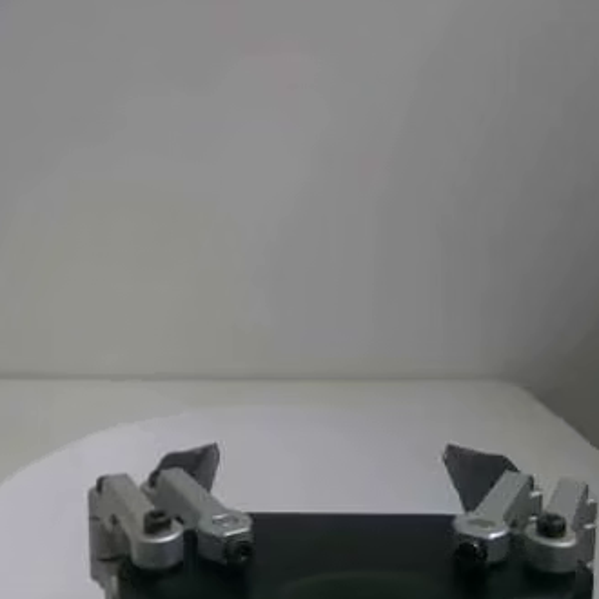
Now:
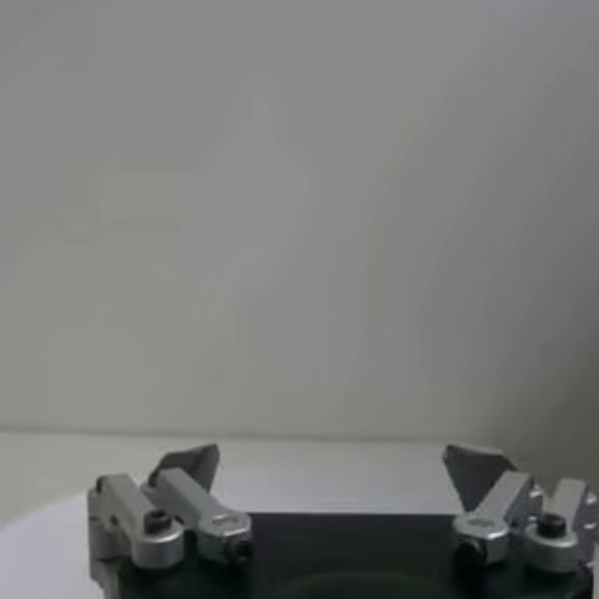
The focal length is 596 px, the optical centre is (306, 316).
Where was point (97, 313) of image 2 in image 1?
[114, 257]
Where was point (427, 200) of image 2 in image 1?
[446, 129]
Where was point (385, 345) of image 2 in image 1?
[406, 281]
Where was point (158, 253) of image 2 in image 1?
[173, 193]
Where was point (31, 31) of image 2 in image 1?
out of view
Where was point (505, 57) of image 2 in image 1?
out of view
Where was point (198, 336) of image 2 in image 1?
[217, 277]
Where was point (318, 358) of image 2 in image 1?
[338, 296]
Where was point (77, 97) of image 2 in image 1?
[82, 33]
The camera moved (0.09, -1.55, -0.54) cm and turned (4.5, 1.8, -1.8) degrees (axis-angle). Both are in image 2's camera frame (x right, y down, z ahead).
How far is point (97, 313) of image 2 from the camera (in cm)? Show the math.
In image 1: (114, 257)
Lens distortion: small
Without the rotation = (114, 257) rotated by (-4.5, -1.8, 1.8) degrees = (95, 297)
Disparity in y = 297 - 313 = -16 px
Pixels from centre = 297 - 316 = -19 px
Depth = (focal length · move down - pixels from centre · move ahead) / disparity = (596 · (-1.55) - (-19) · (-0.54)) / (-16) = (-923.8 - 10.26) / (-16) = -934.06 / (-16) = 58.4 cm
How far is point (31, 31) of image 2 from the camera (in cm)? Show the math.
In image 1: out of view, so can't triangulate
Depth ≈ 54.7 cm
